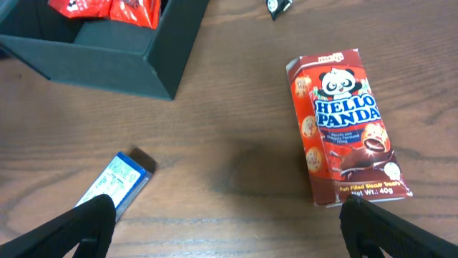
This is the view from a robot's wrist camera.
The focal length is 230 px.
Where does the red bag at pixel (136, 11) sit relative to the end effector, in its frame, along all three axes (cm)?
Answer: left: 11.9 centimeters, then up: 8.4 centimeters, then forward: 26.3 centimeters
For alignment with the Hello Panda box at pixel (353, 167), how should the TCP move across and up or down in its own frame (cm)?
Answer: right: 10.2 centimeters, then down: 3.6 centimeters
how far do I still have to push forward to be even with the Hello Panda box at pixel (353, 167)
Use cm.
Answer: 8.6 centimeters
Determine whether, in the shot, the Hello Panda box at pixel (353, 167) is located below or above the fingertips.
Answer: above
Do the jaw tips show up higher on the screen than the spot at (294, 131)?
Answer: no
